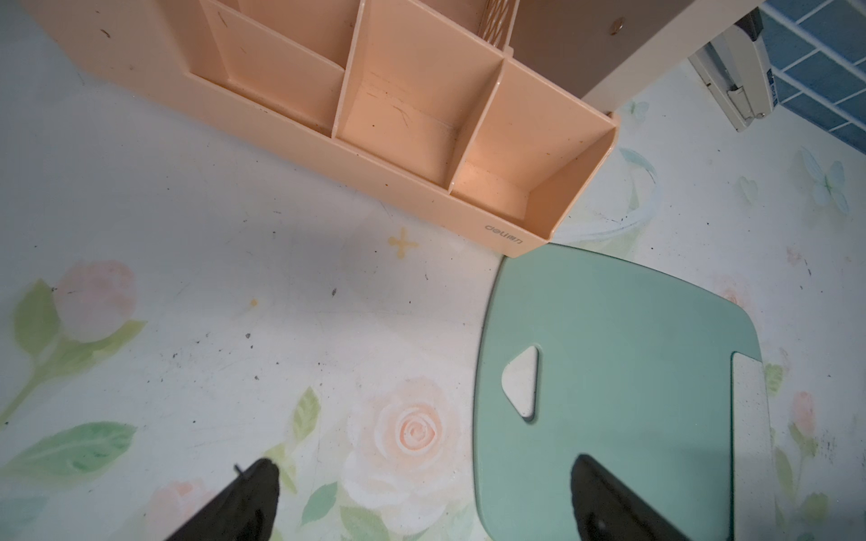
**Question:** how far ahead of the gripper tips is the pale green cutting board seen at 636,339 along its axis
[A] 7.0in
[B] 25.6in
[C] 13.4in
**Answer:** A

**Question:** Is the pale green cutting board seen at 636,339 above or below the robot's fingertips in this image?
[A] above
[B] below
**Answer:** A

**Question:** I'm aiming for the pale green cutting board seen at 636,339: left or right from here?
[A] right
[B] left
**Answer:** A

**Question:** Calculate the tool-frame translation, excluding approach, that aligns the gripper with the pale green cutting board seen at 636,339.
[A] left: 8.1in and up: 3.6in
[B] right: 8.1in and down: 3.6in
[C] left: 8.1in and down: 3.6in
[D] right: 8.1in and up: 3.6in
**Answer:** B

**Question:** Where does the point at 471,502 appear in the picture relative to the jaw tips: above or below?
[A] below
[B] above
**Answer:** A

